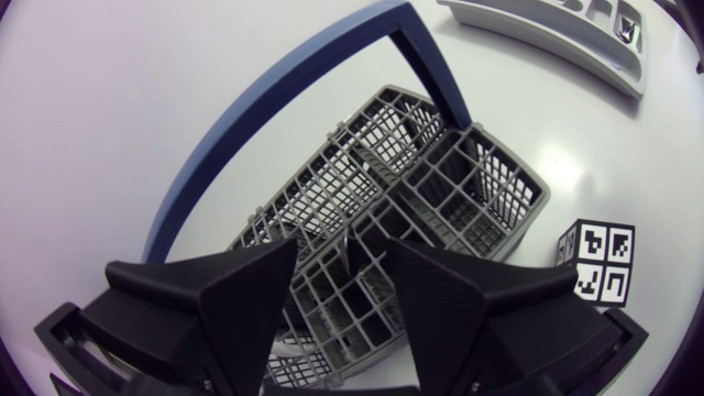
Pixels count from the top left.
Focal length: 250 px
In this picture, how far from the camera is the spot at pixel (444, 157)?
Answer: approx. 13.3 centimetres
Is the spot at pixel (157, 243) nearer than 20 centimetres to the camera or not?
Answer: yes
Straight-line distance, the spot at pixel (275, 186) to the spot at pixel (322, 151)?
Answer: approx. 24.0 centimetres
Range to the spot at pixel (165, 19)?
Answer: approx. 33.5 centimetres
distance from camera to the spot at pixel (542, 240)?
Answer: approx. 16.8 centimetres
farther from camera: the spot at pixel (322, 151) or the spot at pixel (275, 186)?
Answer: the spot at pixel (275, 186)
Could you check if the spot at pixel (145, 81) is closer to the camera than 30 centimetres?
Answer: no
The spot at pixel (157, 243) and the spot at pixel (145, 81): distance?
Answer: approx. 51.6 centimetres
